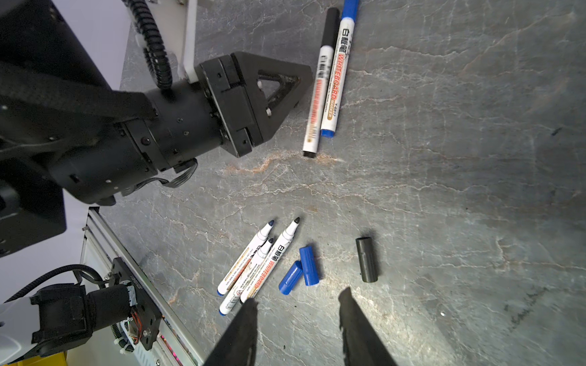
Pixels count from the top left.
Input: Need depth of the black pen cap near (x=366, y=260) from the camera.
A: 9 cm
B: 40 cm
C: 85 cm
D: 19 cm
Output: D
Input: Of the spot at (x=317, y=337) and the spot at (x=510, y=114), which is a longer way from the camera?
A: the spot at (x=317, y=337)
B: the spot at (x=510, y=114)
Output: A
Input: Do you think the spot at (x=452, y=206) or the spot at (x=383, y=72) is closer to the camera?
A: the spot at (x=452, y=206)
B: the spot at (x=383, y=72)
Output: A
